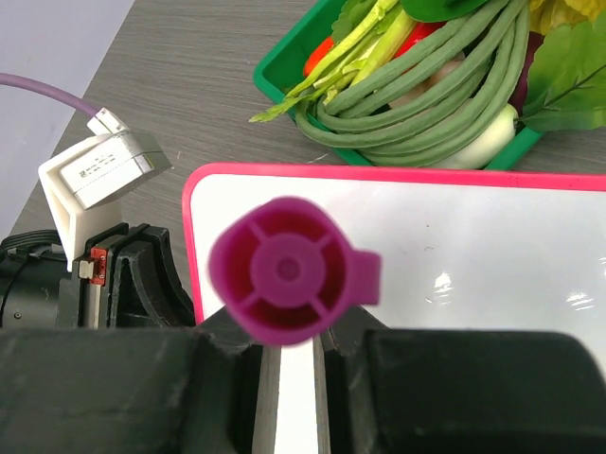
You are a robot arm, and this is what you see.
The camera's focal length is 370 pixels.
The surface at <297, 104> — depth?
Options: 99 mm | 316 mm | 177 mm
316 mm
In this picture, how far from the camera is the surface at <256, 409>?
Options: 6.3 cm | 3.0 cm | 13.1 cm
6.3 cm
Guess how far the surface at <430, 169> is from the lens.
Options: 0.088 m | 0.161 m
0.161 m
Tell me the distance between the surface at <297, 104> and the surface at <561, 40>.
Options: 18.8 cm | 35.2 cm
18.8 cm
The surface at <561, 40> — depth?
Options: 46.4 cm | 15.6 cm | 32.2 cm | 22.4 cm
22.4 cm
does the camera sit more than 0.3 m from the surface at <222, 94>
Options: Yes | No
Yes
